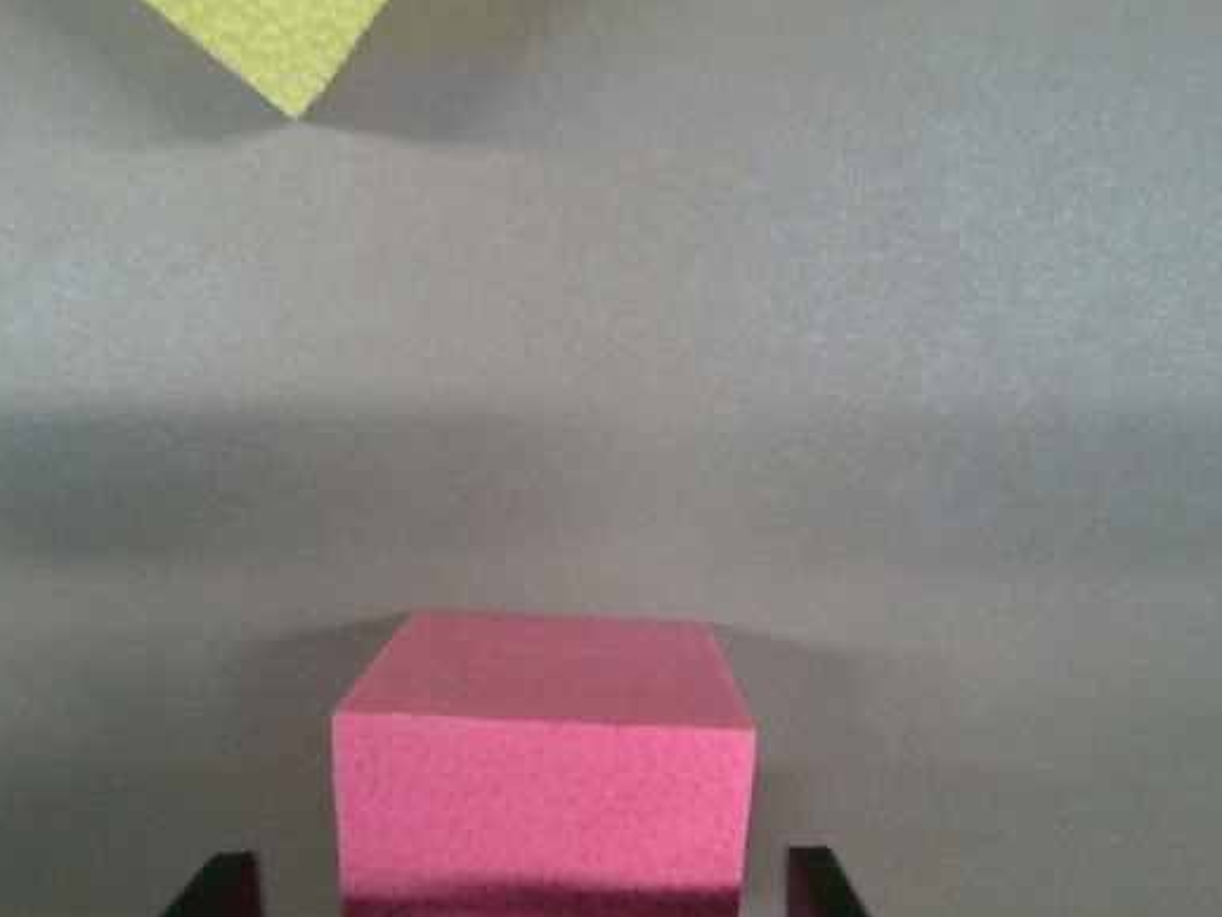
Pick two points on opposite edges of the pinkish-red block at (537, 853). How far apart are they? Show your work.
Real size ≈ 5.5 cm
Endpoints: (341, 853), (743, 853)
Size in pixels = 743 - 341 = 402 px
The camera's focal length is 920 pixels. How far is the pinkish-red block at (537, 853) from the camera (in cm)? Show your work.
Distance from the camera = focal length * real size / size in pixels = 920 * 5.5 / 402 = 12.6 cm
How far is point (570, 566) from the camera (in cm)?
18.1
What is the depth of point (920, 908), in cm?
19.2
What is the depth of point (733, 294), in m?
0.171
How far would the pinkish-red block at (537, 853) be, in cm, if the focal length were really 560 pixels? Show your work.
Distance from the camera = focal length * real size / size in pixels = 560 * 5.5 / 402 = 7.7 cm
